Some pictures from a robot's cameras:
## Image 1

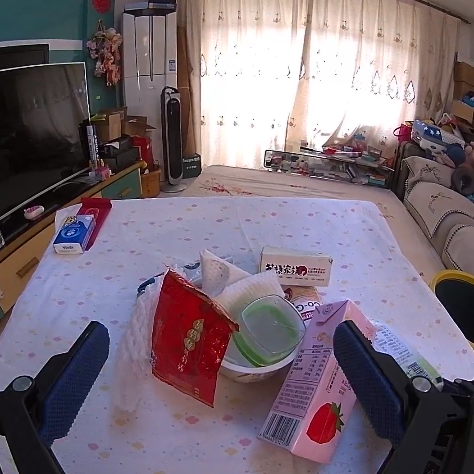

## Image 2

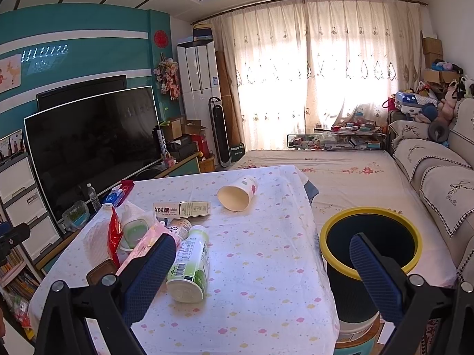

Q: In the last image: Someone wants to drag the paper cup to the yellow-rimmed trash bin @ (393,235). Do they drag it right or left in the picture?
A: right
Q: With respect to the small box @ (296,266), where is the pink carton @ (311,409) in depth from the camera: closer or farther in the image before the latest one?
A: closer
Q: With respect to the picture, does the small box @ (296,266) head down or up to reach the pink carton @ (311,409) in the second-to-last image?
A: down
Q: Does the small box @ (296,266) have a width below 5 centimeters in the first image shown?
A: Yep
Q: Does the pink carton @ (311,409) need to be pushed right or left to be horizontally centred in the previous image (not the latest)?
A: left
